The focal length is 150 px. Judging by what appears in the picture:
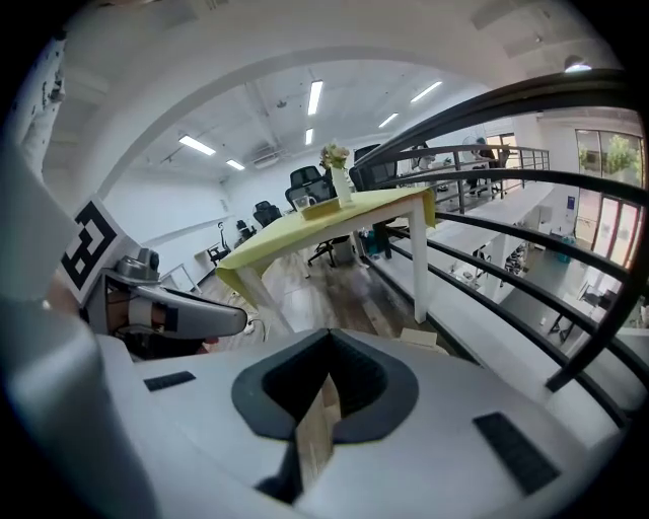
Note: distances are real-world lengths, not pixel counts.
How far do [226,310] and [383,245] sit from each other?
1.391m

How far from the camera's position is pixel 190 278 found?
263.3 cm

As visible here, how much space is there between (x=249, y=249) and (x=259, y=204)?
9.913ft

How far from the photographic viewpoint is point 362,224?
51.8 centimetres

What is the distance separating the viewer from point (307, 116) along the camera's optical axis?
374.5 centimetres

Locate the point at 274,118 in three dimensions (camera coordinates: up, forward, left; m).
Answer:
(3.875, 3.288, 1.498)

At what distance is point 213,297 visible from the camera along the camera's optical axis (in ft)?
7.469

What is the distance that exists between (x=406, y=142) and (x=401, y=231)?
0.594m

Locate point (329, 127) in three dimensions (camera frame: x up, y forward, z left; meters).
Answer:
(4.578, 4.476, -0.043)

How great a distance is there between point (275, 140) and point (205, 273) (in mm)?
4873

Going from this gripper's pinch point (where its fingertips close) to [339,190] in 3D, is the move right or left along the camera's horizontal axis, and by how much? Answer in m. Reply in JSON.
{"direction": "right", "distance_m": 0.067}

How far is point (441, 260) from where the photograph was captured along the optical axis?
4.142 feet

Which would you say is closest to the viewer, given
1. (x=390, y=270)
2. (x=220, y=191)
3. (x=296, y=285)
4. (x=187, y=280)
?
(x=390, y=270)

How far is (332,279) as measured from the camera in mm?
1613

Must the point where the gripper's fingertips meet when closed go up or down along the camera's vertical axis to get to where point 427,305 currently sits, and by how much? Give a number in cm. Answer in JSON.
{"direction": "down", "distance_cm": 23.5}

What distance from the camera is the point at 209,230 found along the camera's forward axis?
429.9 cm

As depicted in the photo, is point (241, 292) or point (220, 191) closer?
point (241, 292)

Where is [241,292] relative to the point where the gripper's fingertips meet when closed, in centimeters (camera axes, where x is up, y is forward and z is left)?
(-8.5, 42.2, 31.9)

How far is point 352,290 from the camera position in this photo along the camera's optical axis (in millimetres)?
1331

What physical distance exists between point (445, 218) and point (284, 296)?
1562mm

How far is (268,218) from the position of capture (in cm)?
322.3

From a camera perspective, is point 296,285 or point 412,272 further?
point 296,285

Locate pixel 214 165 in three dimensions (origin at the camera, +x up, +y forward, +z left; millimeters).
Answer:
(3257, 4278, 4070)

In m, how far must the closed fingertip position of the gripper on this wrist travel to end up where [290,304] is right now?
1.443

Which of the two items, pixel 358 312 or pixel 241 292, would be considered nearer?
pixel 241 292

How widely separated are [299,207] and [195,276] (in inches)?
169.37

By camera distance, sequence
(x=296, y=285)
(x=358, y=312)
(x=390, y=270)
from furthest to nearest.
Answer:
(x=296, y=285)
(x=390, y=270)
(x=358, y=312)
